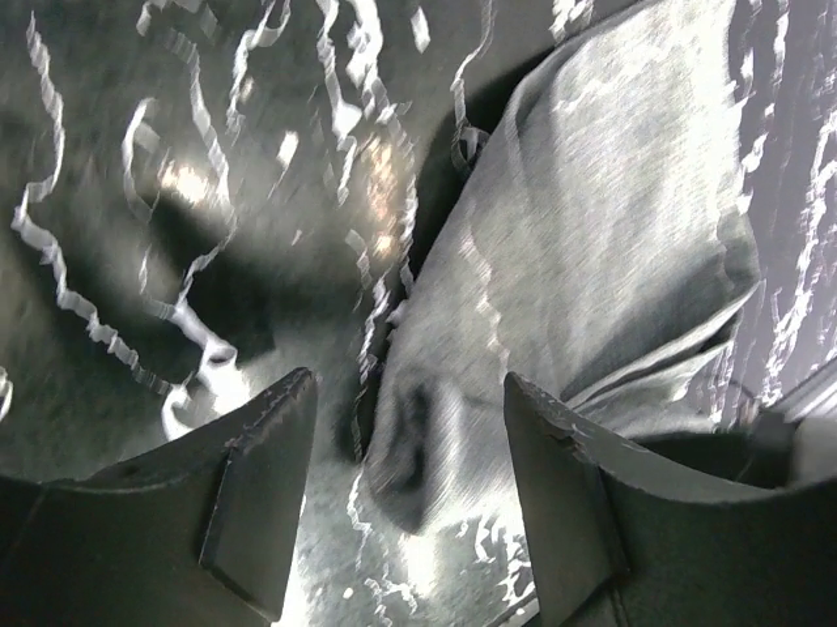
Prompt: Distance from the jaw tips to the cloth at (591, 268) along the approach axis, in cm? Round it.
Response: about 9 cm

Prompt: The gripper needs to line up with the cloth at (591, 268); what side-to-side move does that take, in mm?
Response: right by 83 mm

